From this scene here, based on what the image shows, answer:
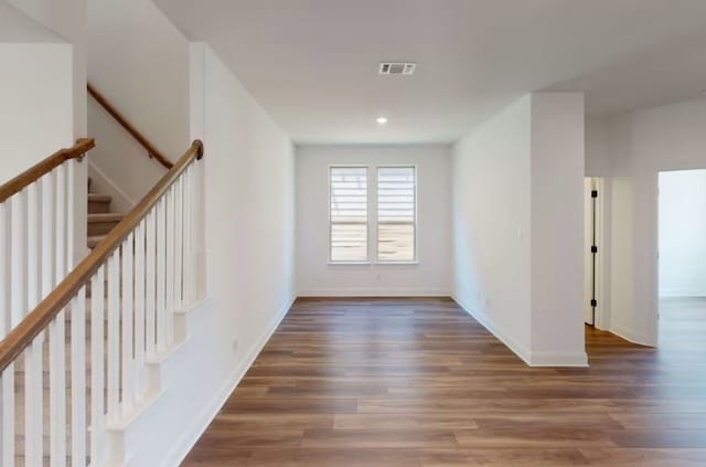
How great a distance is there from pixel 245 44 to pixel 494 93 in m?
2.38

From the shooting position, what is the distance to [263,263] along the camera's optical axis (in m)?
4.55

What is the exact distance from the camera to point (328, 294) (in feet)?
24.1

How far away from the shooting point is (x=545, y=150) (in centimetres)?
394

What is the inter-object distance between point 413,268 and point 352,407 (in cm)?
445

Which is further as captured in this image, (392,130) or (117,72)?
(392,130)

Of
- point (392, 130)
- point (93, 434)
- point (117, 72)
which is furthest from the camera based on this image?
point (392, 130)

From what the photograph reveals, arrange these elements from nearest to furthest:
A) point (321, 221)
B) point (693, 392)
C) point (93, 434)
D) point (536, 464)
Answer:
1. point (93, 434)
2. point (536, 464)
3. point (693, 392)
4. point (321, 221)

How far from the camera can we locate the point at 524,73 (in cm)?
344

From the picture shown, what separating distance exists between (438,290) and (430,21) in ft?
17.8

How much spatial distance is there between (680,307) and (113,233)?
25.9 feet

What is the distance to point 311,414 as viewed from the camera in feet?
9.75

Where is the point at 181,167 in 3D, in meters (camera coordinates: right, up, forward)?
(-1.02, 0.39, 2.50)

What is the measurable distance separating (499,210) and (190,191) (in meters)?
3.50

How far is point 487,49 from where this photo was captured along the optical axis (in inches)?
116

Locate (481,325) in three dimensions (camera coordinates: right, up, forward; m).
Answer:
(1.65, -1.18, 5.42)

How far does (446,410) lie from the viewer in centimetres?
303

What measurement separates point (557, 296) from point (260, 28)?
340cm

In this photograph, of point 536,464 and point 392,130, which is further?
point 392,130

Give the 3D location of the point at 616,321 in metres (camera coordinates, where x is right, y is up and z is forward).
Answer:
(3.17, -1.06, 5.06)

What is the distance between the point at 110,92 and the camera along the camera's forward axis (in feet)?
13.8

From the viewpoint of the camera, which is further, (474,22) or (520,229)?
(520,229)

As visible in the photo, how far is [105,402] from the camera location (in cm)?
217
